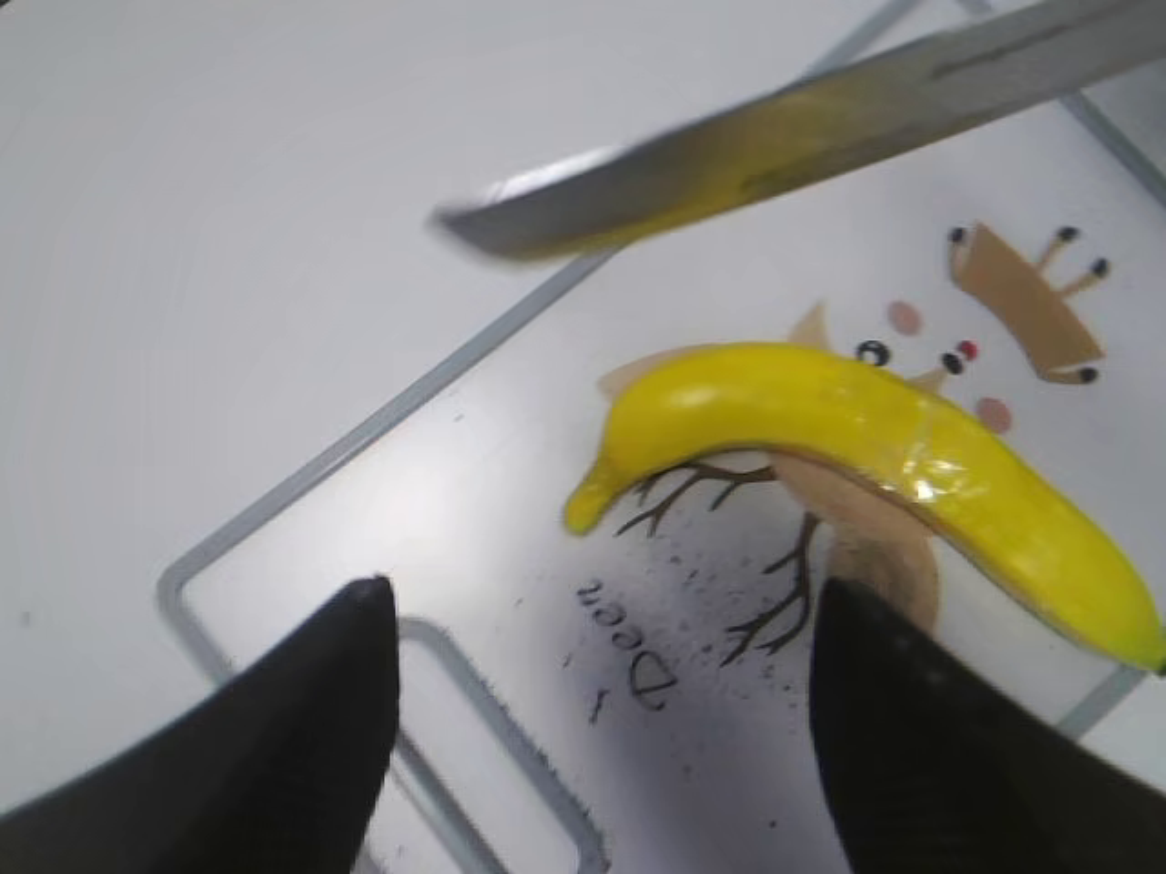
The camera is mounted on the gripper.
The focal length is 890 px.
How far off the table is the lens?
about 12.0 inches
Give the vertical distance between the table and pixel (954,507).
about 1.2 inches
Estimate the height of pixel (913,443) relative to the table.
about 1.3 inches
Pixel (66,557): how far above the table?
about 0.0 inches
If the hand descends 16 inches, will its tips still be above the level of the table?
no
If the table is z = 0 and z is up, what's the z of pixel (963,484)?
about 1.3 inches
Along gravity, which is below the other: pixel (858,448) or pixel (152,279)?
pixel (152,279)
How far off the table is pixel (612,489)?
about 0.6 inches
